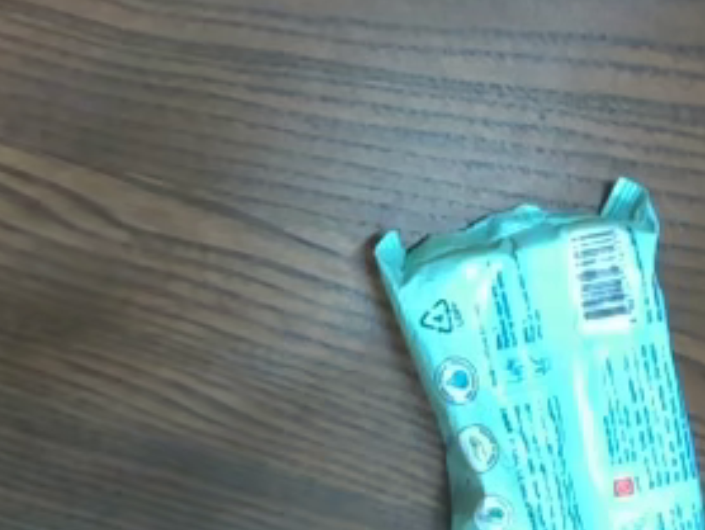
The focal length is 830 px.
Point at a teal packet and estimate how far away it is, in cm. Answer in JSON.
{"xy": [528, 305], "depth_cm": 22.3}
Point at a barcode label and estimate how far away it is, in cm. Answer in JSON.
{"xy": [602, 249], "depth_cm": 22.4}
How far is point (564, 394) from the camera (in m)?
0.224
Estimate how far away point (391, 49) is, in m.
0.237
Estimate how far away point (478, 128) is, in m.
0.241
